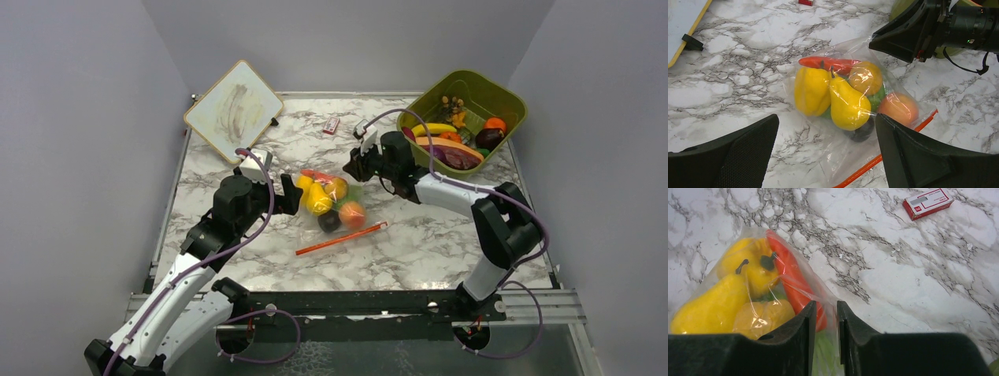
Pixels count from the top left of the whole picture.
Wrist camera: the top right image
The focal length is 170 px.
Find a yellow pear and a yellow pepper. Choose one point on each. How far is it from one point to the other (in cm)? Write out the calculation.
Yellow pear: pixel (848, 103), depth ≈ 26.7 cm
Yellow pepper: pixel (811, 90), depth ≈ 28.2 cm
Gap in the image plane ≈ 6.3 cm
Depth gap = 28.2 - 26.7 = 1.5 cm
Straight-line distance = √(gap in the image plane² + depth gap²) = √(6.3² + 1.5²) = 6.5 cm
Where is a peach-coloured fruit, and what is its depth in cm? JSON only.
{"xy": [898, 107], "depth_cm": 29.5}
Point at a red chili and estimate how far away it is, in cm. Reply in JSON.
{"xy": [829, 64], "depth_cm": 31.0}
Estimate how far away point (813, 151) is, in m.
0.34
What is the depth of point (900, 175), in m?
0.10
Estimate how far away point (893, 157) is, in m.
0.11
